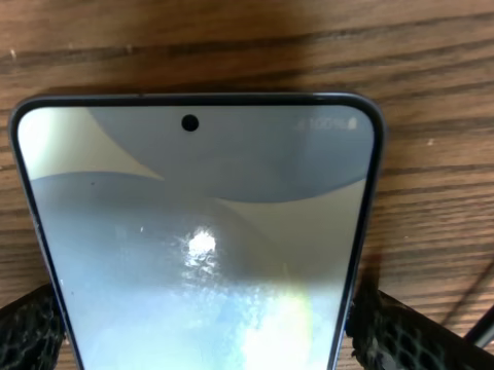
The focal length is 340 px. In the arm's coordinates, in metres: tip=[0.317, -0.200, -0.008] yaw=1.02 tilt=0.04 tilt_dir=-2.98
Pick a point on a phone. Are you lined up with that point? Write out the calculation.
Phone: at (199, 191)
Spot straight below the gripper: (211, 303)
Offset right in the image: about -0.002 m
Offset up in the image: about 0.038 m
Image right, in the arm's axes = (cos(yaw), sin(yaw)) = (cos(1.02), sin(1.02)) = (0.523, 0.852)
Image up, in the arm's axes = (-sin(yaw), cos(yaw)) = (-0.852, 0.523)
Move = offset right * image right + offset up * image up = -0.002 * (0.523, 0.852) + 0.038 * (-0.852, 0.523) = (-0.033, 0.018) m
Goal = tip + move = (0.317, -0.200) + (-0.033, 0.018) = (0.284, -0.182) m
Distance to move = sqrt((-0.033)^2 + 0.018^2) = 0.038 m
Lined up (within 0.02 m)? 0.038 >= 0.02, so no
